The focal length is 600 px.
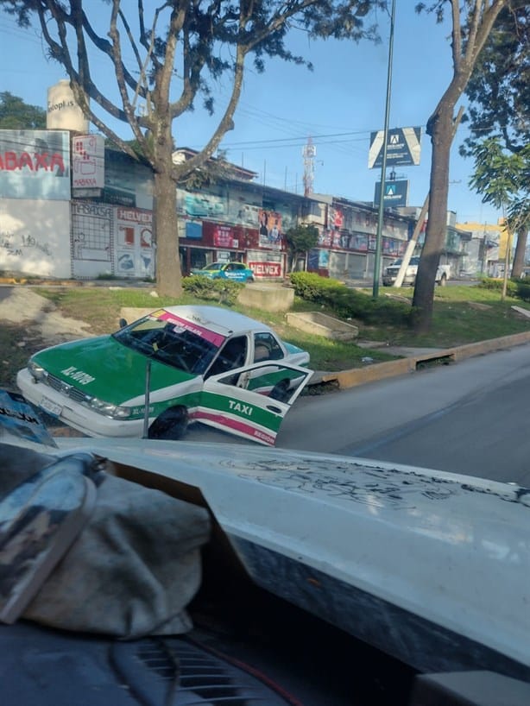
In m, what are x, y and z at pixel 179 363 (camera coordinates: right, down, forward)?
(-0.98, 0.12, 6.88)

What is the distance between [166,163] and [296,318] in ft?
18.3

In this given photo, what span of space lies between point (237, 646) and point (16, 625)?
539mm

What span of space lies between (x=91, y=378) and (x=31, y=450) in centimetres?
464

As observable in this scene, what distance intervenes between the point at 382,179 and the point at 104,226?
52.7ft

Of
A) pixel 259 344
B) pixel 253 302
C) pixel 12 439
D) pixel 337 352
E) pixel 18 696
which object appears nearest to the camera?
pixel 18 696

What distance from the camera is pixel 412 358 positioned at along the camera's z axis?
1452 cm

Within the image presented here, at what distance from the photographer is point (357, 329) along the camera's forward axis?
18312 millimetres

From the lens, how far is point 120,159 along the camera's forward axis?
31.8 metres

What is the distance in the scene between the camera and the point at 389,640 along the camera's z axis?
1356 millimetres

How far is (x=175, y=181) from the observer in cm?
1664

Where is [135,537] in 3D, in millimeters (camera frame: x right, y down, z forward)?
(-301, 428, 1396)

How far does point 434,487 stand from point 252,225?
4064 cm

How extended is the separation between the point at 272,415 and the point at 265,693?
5351 mm

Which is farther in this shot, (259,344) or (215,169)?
(215,169)

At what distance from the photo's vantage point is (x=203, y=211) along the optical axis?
124 feet

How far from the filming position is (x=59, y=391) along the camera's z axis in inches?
245

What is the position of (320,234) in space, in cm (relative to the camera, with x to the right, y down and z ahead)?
(462, -985, 4991)

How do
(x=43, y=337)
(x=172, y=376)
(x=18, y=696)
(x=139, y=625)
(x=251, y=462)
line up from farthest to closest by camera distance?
(x=43, y=337), (x=172, y=376), (x=251, y=462), (x=139, y=625), (x=18, y=696)

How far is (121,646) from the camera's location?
1.29 meters

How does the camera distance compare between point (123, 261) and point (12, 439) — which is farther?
point (123, 261)

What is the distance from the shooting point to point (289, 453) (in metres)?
3.79

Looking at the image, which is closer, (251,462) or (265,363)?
(251,462)
